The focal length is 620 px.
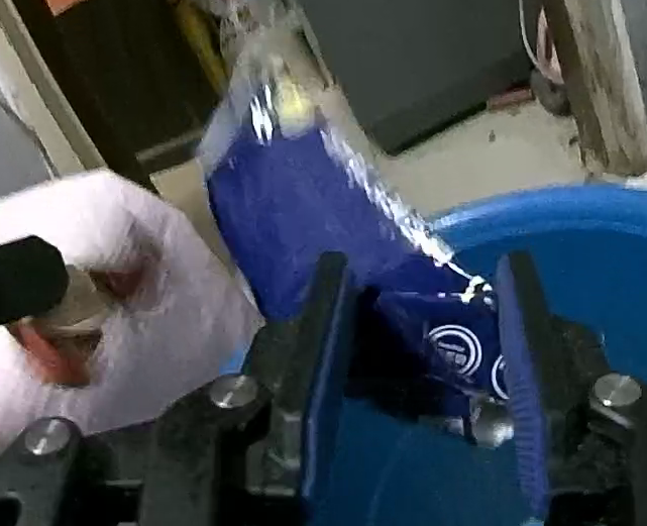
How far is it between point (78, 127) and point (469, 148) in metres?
0.71

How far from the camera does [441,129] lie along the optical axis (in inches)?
47.96

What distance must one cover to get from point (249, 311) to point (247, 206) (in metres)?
0.24

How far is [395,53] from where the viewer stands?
108.9cm

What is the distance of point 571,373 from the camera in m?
0.09

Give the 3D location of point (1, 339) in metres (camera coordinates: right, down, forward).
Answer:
(-0.140, 0.040, 0.244)

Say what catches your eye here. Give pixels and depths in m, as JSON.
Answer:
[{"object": "blue plastic wrapper", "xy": [308, 206], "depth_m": 0.141}]

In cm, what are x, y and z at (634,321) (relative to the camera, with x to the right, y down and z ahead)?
(15.6, 3.6, 28.9)

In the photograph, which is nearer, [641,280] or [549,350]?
[549,350]

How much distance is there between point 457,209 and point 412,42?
84.3 centimetres

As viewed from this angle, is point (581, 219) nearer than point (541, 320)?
No

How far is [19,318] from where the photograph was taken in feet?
0.47

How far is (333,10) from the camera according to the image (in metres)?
1.03

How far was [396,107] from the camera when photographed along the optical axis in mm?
1163

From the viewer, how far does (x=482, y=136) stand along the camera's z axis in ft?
3.73

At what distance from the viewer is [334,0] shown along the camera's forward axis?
1.01 metres

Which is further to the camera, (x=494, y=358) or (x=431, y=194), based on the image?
(x=431, y=194)

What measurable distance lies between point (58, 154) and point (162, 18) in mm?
840
